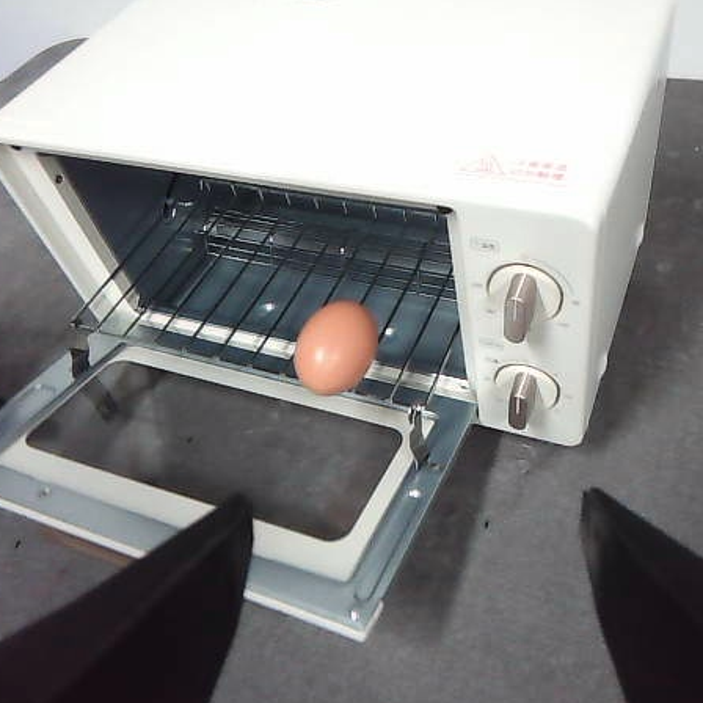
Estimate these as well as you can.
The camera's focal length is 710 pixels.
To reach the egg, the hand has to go left.
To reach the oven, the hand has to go left.
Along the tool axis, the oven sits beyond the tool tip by 26 cm.
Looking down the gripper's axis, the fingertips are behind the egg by 27 cm.
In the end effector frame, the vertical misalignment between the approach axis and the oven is 3 cm up.
